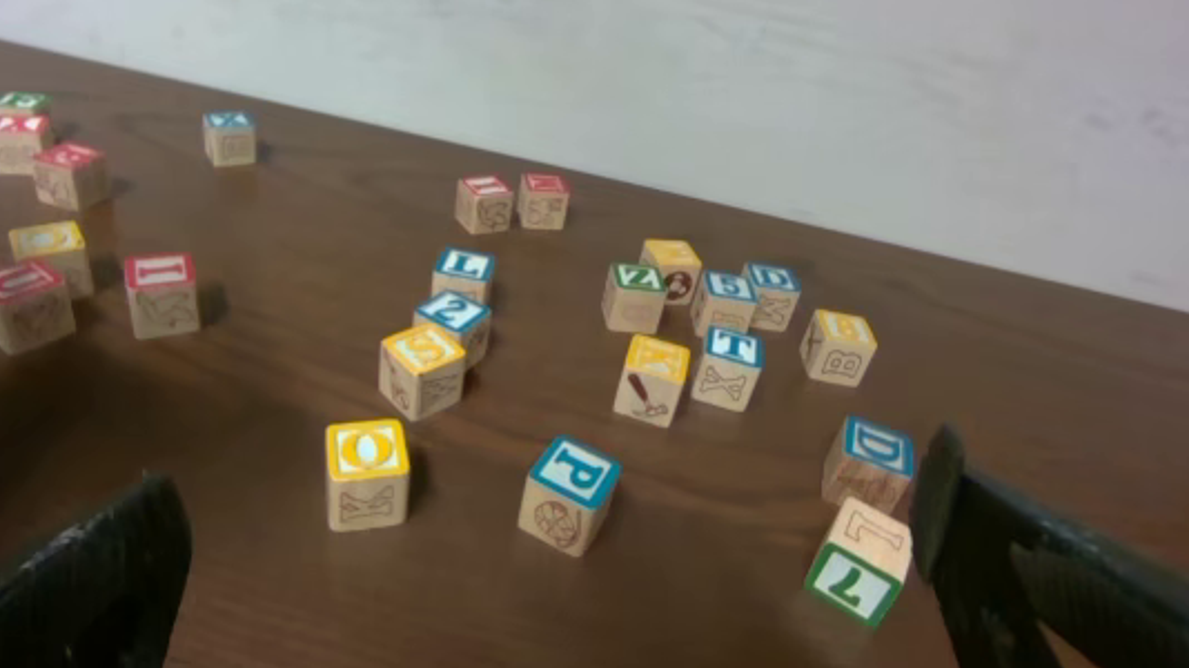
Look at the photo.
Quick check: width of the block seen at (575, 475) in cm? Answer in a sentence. The block seen at (575, 475) is roughly 3.3 cm across.
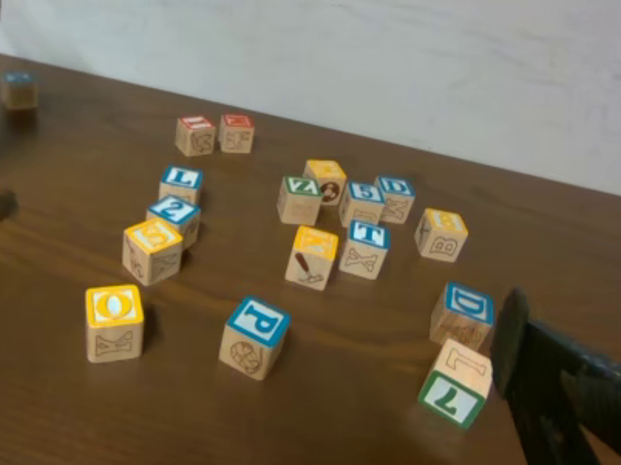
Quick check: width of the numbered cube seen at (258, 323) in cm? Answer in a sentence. The numbered cube seen at (258, 323) is roughly 3.3 cm across.
